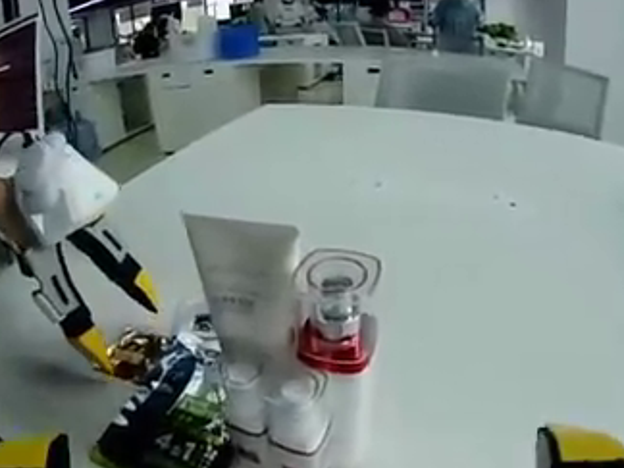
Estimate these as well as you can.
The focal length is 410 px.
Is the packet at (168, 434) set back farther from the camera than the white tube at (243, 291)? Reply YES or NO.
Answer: YES
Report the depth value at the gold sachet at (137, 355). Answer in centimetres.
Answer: 35.6 cm
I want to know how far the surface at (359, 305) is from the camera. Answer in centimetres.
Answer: 18.9 cm
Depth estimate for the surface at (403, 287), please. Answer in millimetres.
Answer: 431 mm
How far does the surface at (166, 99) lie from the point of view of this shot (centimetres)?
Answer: 290.0 cm
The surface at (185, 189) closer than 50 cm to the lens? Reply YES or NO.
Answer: NO
